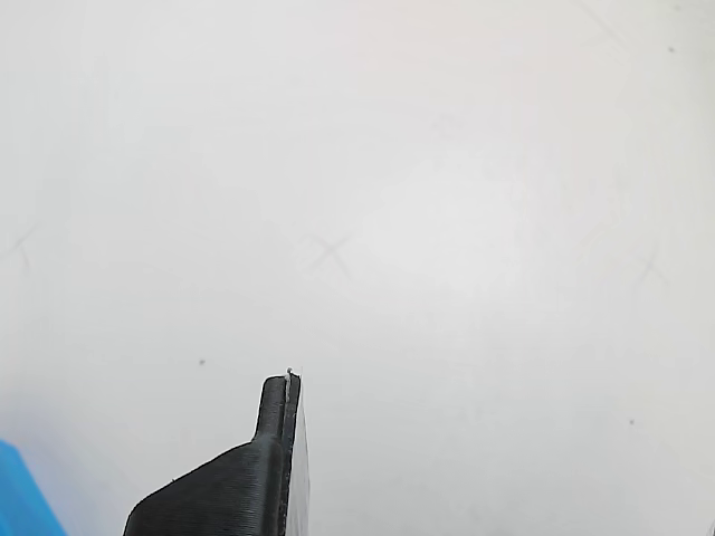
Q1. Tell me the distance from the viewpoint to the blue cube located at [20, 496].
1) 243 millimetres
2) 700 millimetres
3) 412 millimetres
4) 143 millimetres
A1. 1) 243 millimetres

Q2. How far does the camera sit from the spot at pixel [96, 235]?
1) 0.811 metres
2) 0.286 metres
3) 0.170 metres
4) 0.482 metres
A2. 2) 0.286 metres

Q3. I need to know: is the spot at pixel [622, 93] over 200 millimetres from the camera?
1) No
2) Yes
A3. 2) Yes

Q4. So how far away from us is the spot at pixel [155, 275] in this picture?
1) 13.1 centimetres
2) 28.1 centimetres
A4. 2) 28.1 centimetres

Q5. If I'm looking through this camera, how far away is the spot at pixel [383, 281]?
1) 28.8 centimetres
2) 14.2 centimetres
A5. 1) 28.8 centimetres

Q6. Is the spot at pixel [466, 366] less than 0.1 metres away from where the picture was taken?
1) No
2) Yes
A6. 1) No

